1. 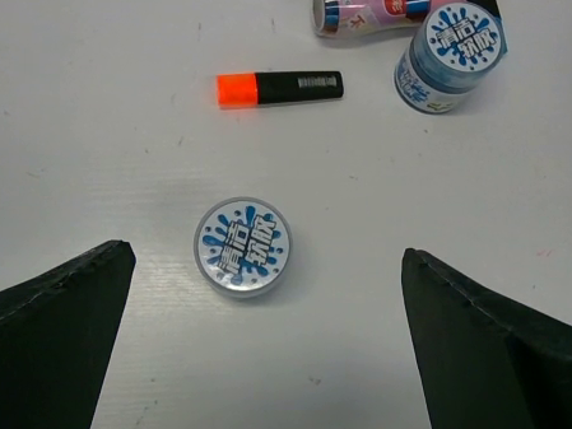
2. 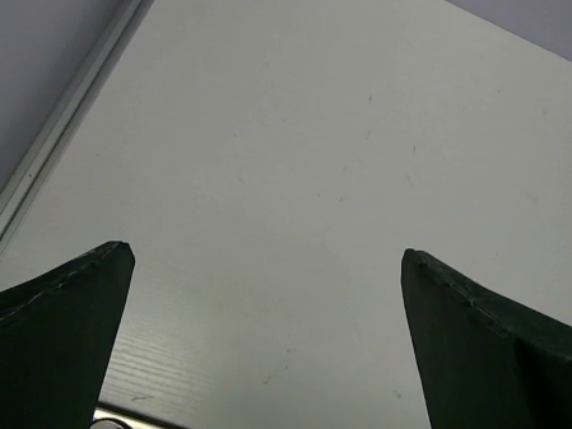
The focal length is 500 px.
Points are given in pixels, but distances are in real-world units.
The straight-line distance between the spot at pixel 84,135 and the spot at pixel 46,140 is 3.8 centimeters.
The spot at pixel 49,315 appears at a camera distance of 10.0 centimeters.
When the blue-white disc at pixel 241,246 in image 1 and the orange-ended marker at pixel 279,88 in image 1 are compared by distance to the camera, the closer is the blue-white disc.
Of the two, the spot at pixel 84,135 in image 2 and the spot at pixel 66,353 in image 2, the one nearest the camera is the spot at pixel 66,353 in image 2.
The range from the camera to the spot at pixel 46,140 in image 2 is 49.8 centimeters.
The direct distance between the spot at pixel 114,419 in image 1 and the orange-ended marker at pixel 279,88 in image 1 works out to 27.7 centimeters.
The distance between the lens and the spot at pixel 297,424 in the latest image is 45.4 centimeters.
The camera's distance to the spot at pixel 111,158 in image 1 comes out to 39.3 centimeters.
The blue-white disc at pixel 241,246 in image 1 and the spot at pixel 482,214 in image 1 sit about 21.3 centimeters from each other.
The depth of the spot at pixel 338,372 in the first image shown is 37.5 centimeters.
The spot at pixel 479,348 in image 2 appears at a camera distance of 9.1 centimeters.
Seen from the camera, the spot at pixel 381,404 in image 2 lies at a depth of 48.5 centimeters.
